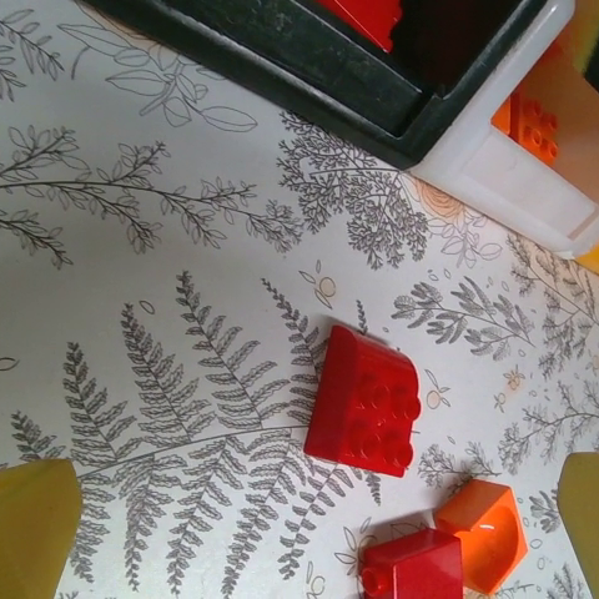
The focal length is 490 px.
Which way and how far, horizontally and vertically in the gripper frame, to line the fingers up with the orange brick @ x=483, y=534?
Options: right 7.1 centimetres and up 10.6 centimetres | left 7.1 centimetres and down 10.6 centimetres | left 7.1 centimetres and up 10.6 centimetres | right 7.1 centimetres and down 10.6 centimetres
right 7.1 centimetres and down 10.6 centimetres
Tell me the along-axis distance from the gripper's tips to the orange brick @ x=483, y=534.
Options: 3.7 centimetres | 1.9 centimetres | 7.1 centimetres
7.1 centimetres
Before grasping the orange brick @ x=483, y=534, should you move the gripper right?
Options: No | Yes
Yes
